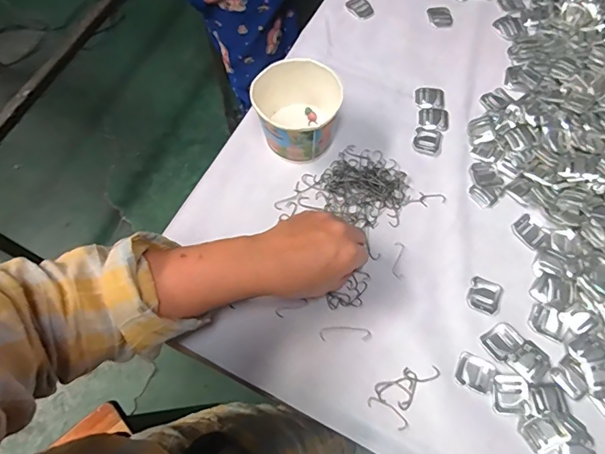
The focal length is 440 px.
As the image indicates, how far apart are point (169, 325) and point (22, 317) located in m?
0.094

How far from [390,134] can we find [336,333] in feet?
0.794

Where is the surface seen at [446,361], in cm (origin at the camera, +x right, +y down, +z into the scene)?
(13.7, 12.8, 41.2)

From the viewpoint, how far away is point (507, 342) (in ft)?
1.355

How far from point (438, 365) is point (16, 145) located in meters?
1.590

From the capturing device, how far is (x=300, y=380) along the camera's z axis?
16.15 inches

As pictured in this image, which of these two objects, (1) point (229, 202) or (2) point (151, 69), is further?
(2) point (151, 69)

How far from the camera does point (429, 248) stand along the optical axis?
1.514 ft

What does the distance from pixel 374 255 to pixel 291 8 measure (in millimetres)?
665

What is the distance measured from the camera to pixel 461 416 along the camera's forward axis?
0.396 meters

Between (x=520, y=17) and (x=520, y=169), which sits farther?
(x=520, y=17)

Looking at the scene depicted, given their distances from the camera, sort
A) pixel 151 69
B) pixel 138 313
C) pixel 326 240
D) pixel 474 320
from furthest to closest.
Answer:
pixel 151 69 → pixel 474 320 → pixel 326 240 → pixel 138 313

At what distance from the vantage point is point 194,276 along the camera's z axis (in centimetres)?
34.7

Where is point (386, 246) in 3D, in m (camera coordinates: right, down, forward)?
(0.089, 0.021, 0.463)

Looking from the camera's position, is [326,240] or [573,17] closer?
[326,240]

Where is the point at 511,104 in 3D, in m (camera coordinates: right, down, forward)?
(0.250, -0.146, 0.515)

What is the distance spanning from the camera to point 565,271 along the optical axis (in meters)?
0.441

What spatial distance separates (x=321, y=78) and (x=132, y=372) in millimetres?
1005

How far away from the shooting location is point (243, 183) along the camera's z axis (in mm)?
498

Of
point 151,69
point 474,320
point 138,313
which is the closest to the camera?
point 138,313

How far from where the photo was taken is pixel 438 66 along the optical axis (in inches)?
21.94

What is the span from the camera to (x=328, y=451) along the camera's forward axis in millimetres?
587

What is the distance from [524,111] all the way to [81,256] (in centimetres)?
47.9
